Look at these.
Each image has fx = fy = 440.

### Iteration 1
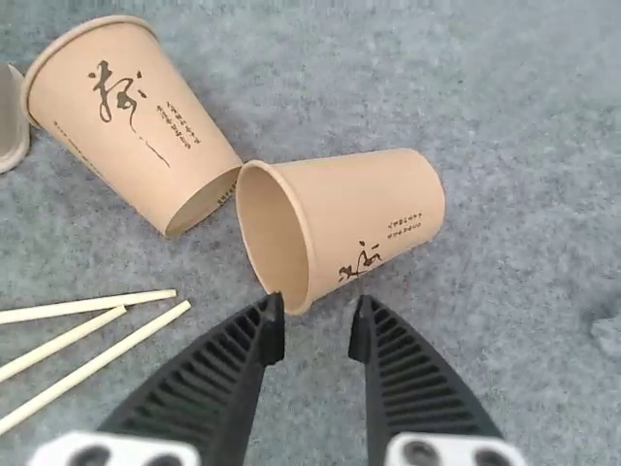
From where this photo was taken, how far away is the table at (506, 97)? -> 31.6 centimetres

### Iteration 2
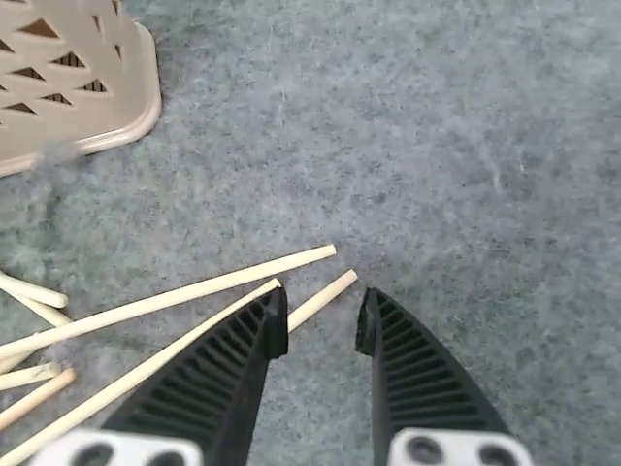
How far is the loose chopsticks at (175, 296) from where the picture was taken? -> 17.3 centimetres

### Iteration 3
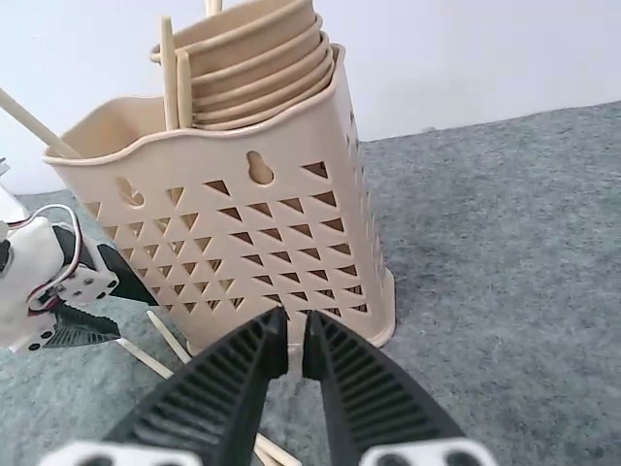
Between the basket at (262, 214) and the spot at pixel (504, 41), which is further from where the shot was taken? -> The spot at pixel (504, 41)
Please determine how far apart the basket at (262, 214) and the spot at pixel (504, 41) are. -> 31.6 centimetres
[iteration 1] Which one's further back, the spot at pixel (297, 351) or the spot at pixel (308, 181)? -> The spot at pixel (297, 351)
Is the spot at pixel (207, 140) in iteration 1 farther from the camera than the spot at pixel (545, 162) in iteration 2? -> Yes

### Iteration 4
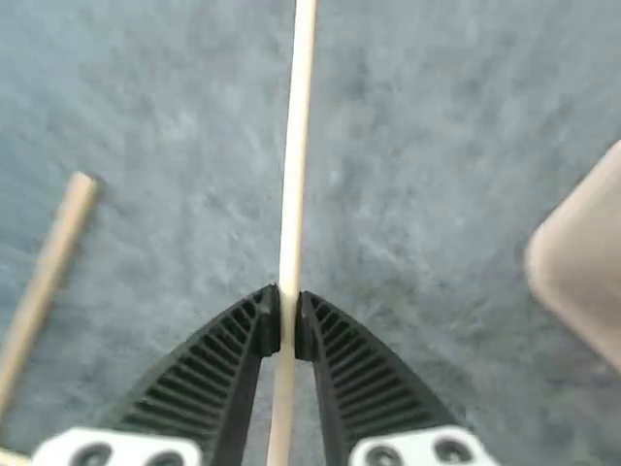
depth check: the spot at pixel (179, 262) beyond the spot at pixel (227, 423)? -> Yes
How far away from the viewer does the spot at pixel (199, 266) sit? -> 15.0 centimetres
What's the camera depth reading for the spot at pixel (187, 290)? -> 15.0 centimetres
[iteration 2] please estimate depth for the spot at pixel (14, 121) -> 18.3 centimetres
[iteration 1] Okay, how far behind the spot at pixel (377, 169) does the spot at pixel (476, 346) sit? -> 3.9 centimetres
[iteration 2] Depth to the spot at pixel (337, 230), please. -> 17.6 centimetres
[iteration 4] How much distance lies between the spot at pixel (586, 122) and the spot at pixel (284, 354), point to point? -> 12.5 centimetres
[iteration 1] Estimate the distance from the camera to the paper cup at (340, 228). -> 17.9 centimetres
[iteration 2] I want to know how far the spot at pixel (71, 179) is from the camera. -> 20.1 centimetres
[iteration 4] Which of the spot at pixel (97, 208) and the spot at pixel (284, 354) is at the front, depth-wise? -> The spot at pixel (284, 354)
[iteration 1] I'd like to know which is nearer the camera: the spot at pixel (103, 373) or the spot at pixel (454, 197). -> The spot at pixel (103, 373)
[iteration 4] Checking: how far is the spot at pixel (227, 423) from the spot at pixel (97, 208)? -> 10.1 centimetres
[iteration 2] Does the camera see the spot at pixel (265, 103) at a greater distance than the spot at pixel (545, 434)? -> Yes
